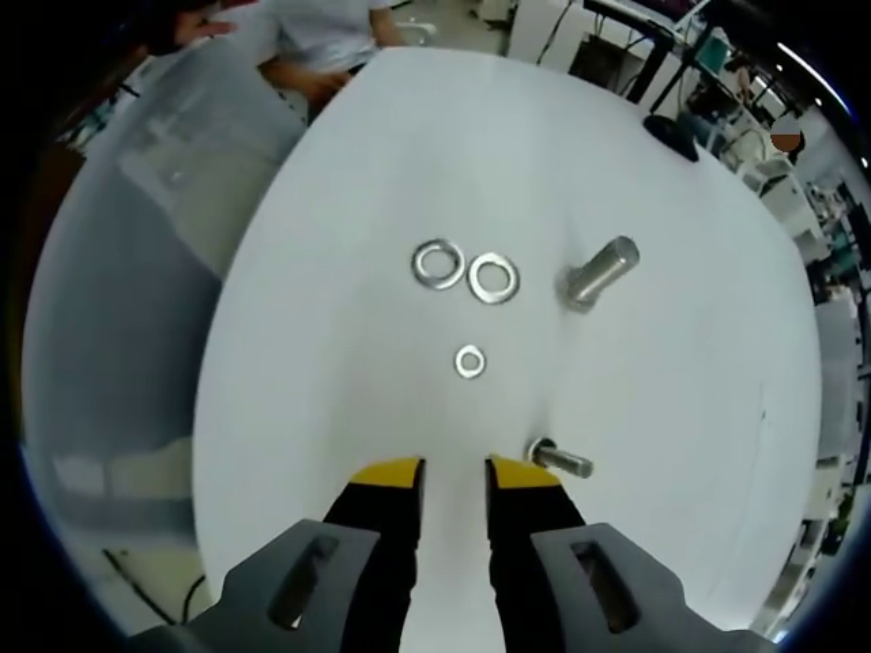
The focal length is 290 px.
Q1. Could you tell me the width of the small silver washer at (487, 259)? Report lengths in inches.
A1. Approx. 1.3 in

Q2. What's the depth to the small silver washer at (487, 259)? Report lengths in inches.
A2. Approx. 7.4 in

